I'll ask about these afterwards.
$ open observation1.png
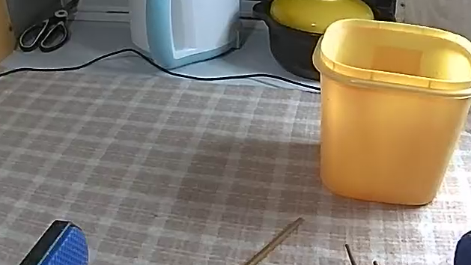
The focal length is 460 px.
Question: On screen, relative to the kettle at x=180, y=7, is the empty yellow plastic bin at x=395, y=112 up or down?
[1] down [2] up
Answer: 1

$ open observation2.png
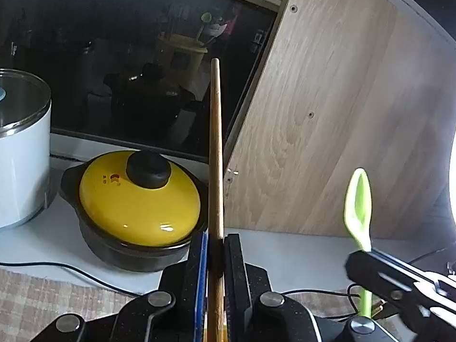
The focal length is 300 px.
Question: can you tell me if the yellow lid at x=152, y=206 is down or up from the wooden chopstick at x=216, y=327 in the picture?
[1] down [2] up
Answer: 2

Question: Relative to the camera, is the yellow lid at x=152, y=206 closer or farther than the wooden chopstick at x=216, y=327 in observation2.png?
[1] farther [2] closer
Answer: 1

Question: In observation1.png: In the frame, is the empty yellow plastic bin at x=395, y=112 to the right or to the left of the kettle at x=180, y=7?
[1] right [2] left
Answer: 1

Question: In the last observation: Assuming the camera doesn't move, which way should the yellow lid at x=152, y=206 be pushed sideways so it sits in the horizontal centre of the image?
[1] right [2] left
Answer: 1

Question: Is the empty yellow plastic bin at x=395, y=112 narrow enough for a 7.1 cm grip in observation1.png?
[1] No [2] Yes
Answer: 1

